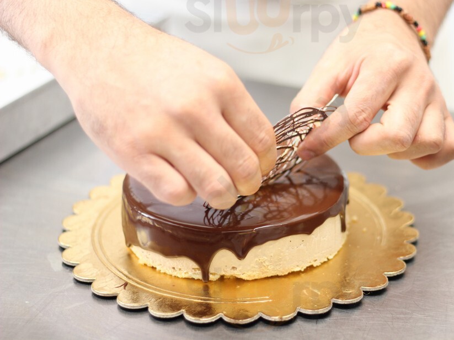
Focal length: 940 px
> I'd like the real length of the round cake seen at (242, 228), please. Answer in a sentence.
The longest visible dimension of the round cake seen at (242, 228) is 0.155 m.
> How big is the scalloped gold cake board seen at (232, 294) along its longest side? Answer in a sentence.
The estimate for the length of the scalloped gold cake board seen at (232, 294) is 0.250 m.
> What's the camera's distance to the beaded bracelet seen at (403, 16)? Answer in a sentence.
Measured from the camera, the beaded bracelet seen at (403, 16) is 0.759 m away.
